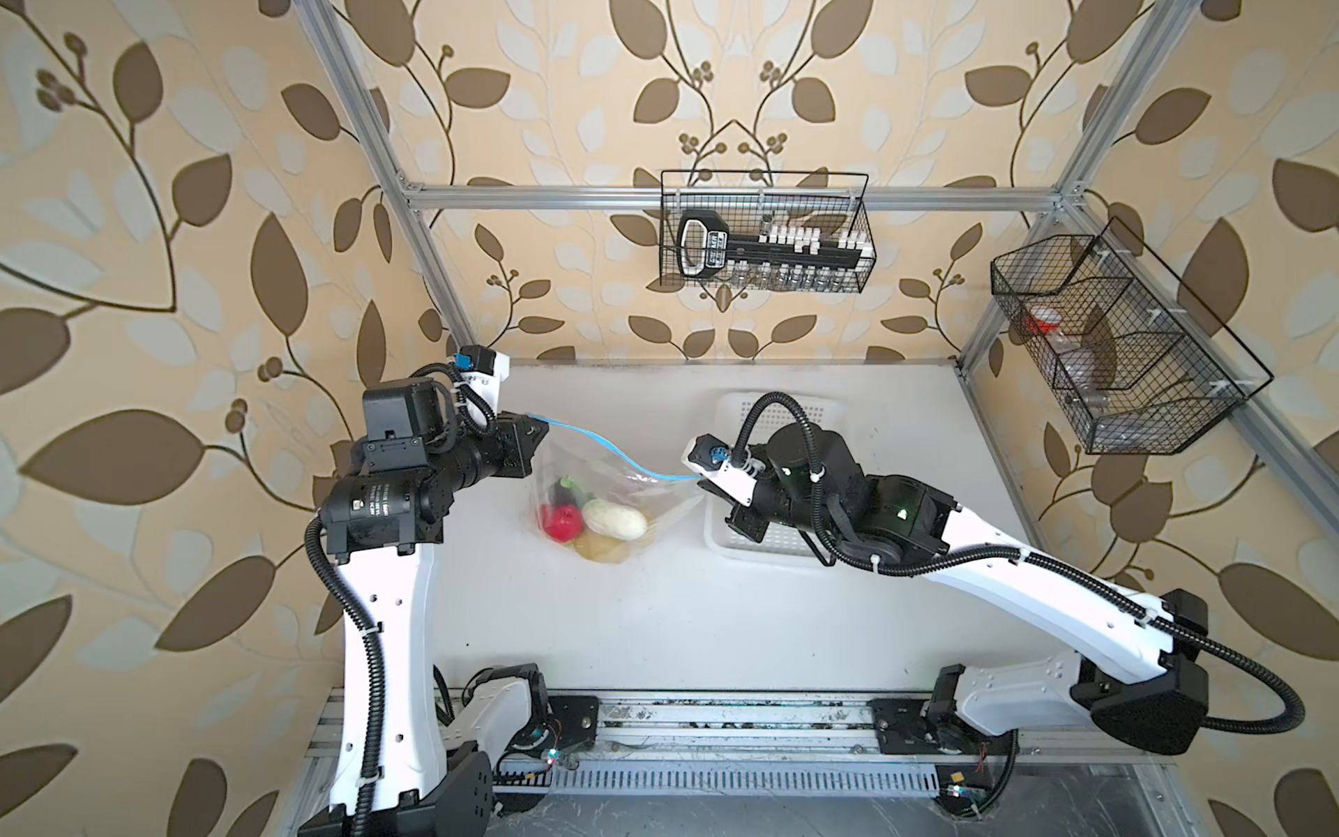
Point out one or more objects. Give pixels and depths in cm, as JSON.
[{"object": "red capped bottle in basket", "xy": [1045, 319], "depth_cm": 82.1}, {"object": "black white tool in basket", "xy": [705, 250], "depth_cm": 85.7}, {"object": "aluminium frame rail front", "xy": [636, 720], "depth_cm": 76.2}]
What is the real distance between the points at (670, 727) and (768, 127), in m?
0.958
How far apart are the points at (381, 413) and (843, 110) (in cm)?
81.5
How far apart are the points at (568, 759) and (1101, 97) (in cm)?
128.8
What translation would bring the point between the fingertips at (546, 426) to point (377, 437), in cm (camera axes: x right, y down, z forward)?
-8.9, 0.5, -20.8
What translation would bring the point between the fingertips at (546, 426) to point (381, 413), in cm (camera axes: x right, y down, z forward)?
-8.4, -1.6, -21.1
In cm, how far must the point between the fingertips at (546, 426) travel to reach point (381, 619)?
30.9
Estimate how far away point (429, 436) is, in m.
0.478
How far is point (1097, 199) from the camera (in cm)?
87.3
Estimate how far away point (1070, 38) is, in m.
0.761
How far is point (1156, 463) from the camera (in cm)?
76.9
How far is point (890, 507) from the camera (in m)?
0.471
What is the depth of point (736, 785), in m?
0.708
